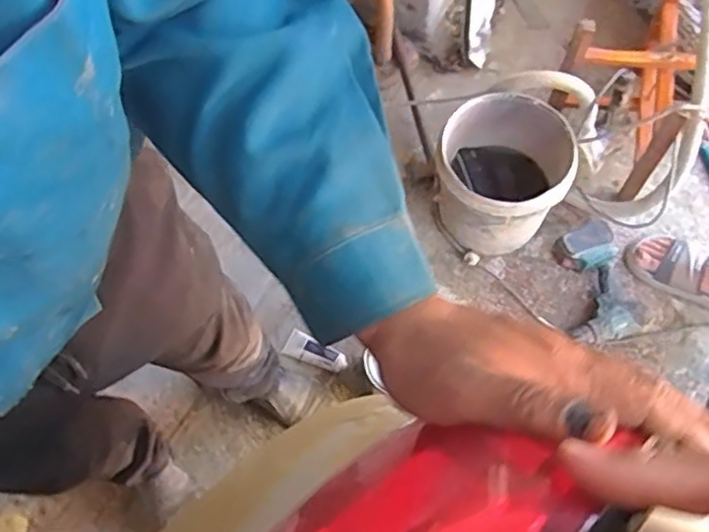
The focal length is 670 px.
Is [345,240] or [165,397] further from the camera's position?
[165,397]

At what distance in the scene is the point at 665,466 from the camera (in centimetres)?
25.2

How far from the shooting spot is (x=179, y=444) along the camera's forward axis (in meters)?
1.33

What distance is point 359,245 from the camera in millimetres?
361

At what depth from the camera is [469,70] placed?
1.67 meters

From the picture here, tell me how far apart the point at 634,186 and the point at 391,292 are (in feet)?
4.17

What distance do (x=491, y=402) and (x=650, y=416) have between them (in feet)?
0.27

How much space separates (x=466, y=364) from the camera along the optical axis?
32.1cm

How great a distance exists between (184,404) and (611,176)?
1082 millimetres

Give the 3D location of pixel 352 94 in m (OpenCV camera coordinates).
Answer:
(-0.001, -0.099, 0.387)

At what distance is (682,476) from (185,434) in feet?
4.00

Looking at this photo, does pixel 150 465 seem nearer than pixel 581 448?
No

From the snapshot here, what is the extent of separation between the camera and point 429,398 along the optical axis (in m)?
0.32

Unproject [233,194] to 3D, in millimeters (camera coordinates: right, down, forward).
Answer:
(-68, -40, 379)

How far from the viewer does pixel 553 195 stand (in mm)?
1273

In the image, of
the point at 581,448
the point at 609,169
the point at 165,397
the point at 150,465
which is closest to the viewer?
the point at 581,448

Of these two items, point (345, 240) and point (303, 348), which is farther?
point (303, 348)

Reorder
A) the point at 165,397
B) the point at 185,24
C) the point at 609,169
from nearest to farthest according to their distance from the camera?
the point at 185,24 < the point at 165,397 < the point at 609,169

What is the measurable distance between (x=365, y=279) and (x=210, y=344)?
0.54 m

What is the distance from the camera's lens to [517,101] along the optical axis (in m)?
1.34

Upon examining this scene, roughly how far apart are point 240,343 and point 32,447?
302 mm

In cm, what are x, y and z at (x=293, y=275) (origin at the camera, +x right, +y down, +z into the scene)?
(-3.4, 0.5, 37.7)

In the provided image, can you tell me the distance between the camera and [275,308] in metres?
1.46
